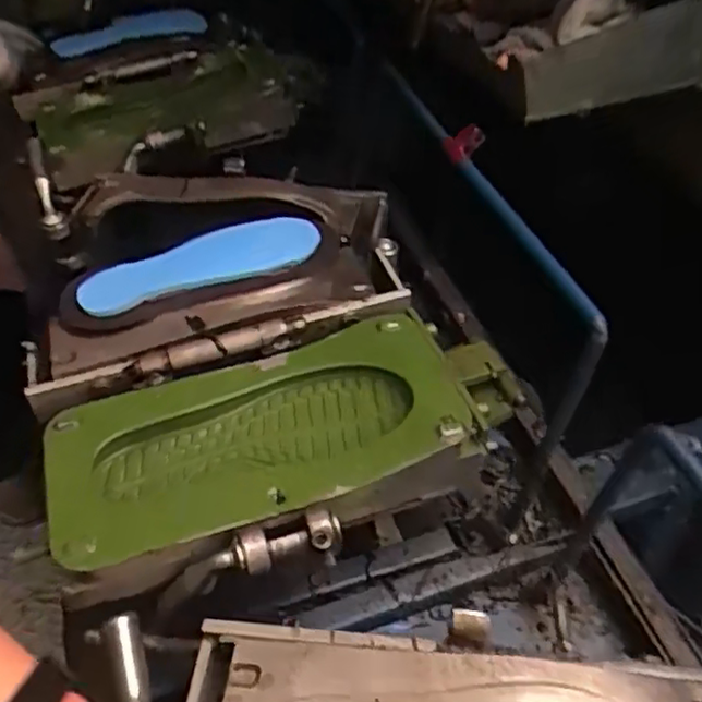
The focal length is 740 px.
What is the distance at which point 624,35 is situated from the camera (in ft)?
2.605

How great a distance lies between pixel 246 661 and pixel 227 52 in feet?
2.485

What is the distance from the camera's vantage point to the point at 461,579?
2.149 feet

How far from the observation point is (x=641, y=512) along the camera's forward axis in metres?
0.873

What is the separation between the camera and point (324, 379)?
0.660 m

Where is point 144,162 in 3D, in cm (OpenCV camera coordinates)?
(-25.3, -23.0, 90.3)

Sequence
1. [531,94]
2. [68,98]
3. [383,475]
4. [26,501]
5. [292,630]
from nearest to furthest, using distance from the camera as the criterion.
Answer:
[292,630]
[383,475]
[531,94]
[68,98]
[26,501]

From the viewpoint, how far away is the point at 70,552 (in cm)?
53.3

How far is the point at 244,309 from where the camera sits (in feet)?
2.260

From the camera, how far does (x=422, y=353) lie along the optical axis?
2.135 ft

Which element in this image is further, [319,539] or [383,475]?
[383,475]

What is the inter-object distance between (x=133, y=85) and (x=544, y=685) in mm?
855

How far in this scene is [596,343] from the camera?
56.1 cm

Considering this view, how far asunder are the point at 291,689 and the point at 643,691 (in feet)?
0.727

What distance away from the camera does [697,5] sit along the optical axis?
0.809m

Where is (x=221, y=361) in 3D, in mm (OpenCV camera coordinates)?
(-115, 9, 658)

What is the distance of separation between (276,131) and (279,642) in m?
0.659

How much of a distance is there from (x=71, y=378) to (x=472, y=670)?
0.415 meters

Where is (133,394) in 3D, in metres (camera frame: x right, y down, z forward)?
(-0.190, 0.038, 0.645)

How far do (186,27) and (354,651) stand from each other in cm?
84.7

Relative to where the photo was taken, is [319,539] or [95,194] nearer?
[319,539]

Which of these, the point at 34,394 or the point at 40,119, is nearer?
the point at 34,394

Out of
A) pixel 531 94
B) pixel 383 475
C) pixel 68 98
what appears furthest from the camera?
pixel 68 98
